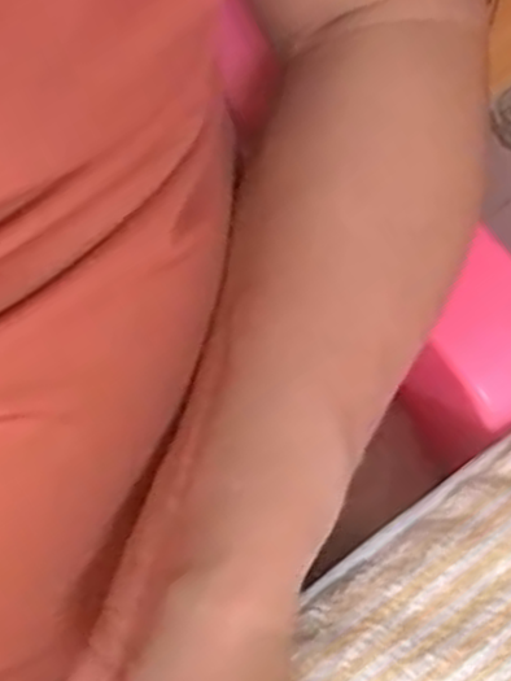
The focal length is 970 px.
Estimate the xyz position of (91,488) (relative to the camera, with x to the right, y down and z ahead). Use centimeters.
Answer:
(-4.6, 4.2, 28.2)

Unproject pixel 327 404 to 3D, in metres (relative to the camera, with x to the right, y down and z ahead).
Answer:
(0.021, 0.018, 0.275)

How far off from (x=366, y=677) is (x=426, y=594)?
0.033m

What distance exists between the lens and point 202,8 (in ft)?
0.809

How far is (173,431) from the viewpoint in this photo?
293 mm

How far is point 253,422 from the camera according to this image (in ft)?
0.900

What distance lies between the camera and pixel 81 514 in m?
0.284

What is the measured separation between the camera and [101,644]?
257mm

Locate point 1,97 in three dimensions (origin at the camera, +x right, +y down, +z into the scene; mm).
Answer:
(-59, -57, 232)

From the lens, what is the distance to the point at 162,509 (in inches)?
10.75

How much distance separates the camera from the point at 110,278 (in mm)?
271

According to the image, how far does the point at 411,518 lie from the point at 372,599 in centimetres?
3.2

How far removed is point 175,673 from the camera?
231mm

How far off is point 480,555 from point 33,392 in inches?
6.11

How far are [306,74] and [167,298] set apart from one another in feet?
0.317

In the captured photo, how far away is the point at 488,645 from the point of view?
31.0cm
